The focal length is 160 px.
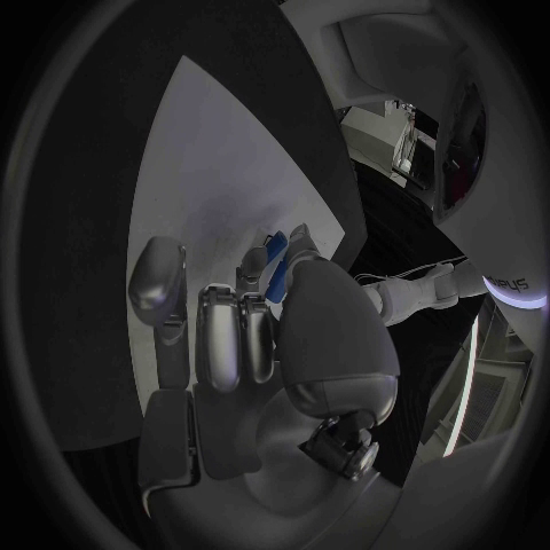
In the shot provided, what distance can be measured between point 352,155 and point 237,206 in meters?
1.674

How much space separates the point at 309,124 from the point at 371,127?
1.543 meters

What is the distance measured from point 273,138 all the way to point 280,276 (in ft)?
0.409

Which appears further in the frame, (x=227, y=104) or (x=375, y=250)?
(x=375, y=250)

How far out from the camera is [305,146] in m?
0.144

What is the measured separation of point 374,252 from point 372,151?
779 millimetres

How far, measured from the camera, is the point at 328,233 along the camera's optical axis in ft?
0.947

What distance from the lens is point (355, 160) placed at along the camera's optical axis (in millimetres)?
1281

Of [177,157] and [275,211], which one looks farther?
[275,211]

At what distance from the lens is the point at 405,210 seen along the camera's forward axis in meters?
1.038

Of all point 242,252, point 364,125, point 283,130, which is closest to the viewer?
point 283,130

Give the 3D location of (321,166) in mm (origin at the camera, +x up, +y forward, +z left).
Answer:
(113, 179, -67)

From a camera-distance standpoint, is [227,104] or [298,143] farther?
[298,143]

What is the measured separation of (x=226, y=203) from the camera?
120 mm

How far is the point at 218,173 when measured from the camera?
0.336 ft

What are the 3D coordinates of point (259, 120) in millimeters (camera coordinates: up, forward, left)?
(98, 101, 9)

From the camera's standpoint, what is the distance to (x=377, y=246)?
3.802 ft

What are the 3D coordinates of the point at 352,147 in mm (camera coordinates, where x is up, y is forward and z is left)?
(1014, 1217, -814)

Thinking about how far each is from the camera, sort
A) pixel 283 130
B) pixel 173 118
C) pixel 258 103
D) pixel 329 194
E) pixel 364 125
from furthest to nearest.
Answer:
pixel 364 125
pixel 329 194
pixel 283 130
pixel 258 103
pixel 173 118

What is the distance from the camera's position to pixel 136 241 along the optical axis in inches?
3.24

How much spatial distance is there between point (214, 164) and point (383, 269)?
145.9cm

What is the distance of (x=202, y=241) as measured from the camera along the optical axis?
122mm

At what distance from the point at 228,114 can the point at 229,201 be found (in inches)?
2.19
